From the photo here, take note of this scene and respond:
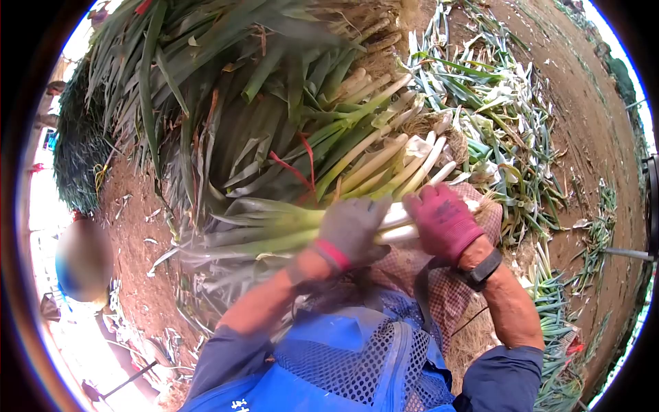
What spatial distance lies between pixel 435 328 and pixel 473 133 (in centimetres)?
65.8

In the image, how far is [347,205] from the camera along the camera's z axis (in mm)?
332

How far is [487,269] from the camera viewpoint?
9.02 inches

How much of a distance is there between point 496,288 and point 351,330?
0.212m

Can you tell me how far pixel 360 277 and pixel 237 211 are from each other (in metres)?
0.306

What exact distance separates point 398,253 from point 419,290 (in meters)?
0.091

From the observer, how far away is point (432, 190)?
0.313 meters

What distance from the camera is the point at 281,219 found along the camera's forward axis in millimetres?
393

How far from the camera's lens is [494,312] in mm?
226

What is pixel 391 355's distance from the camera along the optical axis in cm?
18.6

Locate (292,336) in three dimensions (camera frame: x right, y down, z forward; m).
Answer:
(-0.077, 0.193, 0.269)

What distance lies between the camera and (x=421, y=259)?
44.4 centimetres

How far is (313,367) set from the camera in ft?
0.644

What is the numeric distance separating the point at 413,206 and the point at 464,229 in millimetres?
83

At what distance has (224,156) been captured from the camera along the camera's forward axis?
420mm

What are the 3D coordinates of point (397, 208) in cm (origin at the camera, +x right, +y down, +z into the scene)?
(8.9, -0.1, 34.1)

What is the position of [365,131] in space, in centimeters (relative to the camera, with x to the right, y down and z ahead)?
(5.8, -20.6, 52.9)
